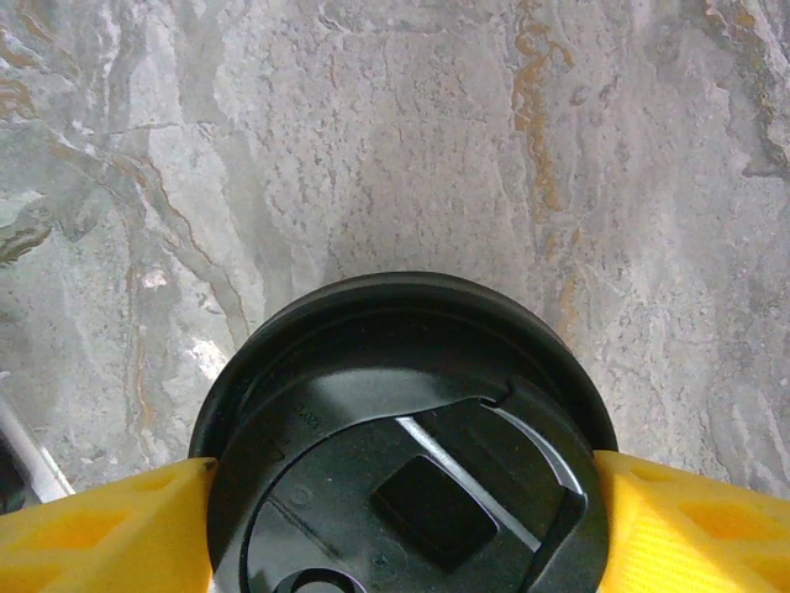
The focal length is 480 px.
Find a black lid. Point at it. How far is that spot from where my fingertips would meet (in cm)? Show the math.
Where the fingertips would meet: at (402, 479), depth ~ 9.3 cm
Black lid: at (404, 429), depth ~ 8.0 cm
Forward = object depth - fingertip depth = 8.0 - 9.3 = -1.3 cm
Right of the fingertips ~ 0.0 cm
Down from the fingertips ~ -1.4 cm
Total distance = sqrt(forward**2 + right**2 + down**2) = sqrt((-1.3)**2 + 0.0**2 + (-1.4)**2) = 1.9 cm
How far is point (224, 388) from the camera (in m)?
0.10
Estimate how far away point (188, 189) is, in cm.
16.1
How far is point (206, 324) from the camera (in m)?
0.16
